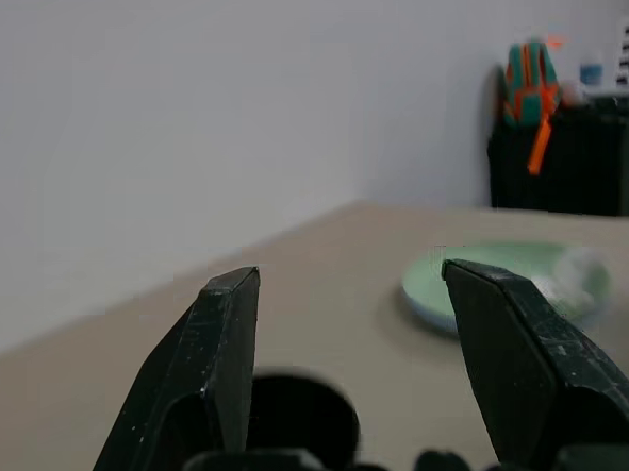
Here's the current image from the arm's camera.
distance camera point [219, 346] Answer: Looks like 67 millimeters.
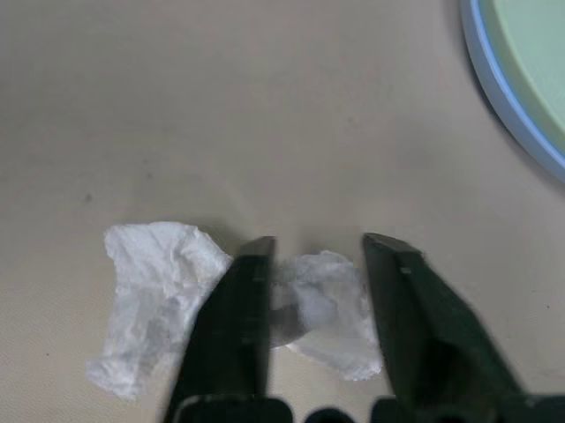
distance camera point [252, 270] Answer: Looks like 76 millimeters.
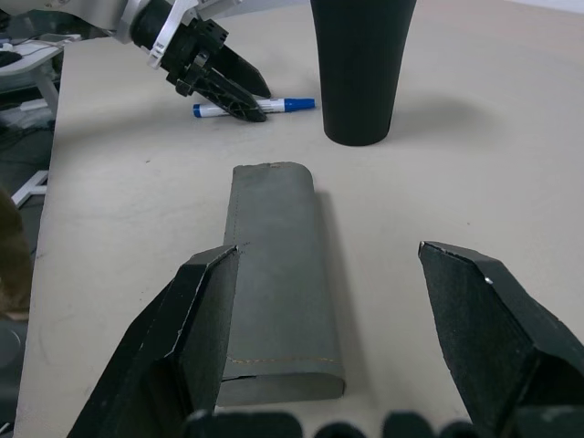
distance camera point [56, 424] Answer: Looks like 165 millimeters.
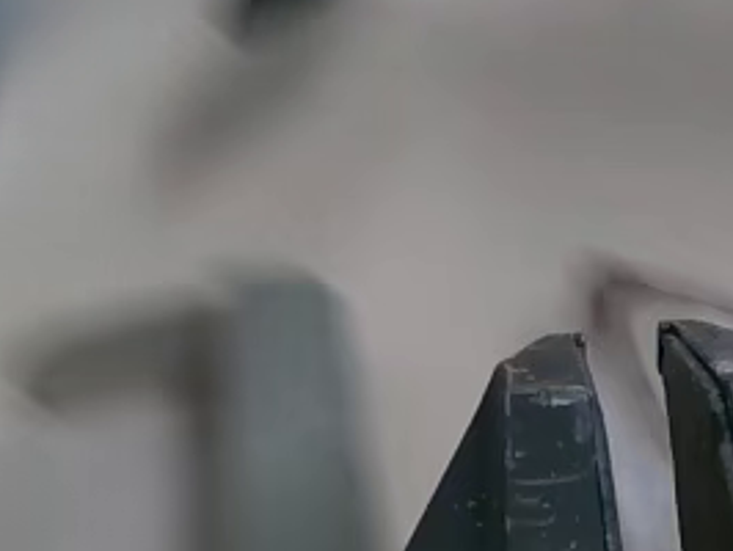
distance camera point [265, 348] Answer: Looks like 207 millimeters.
